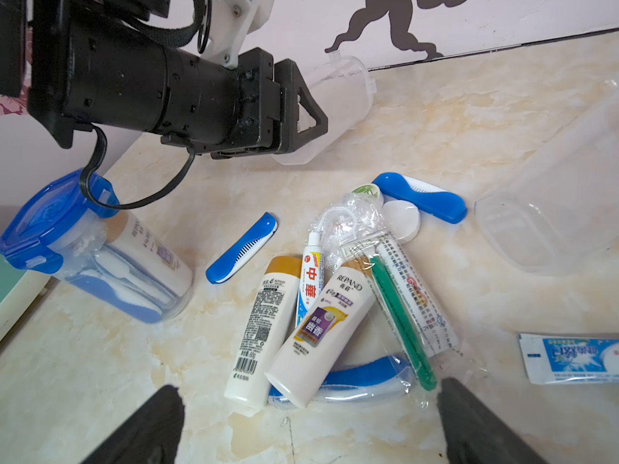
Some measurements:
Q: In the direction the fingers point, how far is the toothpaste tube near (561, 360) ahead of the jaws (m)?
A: 0.069 m.
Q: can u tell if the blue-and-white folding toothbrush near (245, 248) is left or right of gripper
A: Left.
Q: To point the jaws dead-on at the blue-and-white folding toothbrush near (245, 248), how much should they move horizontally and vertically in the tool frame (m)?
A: Left 0.075 m / down 0.079 m.
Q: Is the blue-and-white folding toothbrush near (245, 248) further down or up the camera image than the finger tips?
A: Up.
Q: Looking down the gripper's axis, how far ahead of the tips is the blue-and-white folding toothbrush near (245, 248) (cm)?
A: 22.9 cm.
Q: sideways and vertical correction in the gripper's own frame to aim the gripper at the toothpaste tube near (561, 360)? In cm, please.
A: Right 15.3 cm / down 6.1 cm.
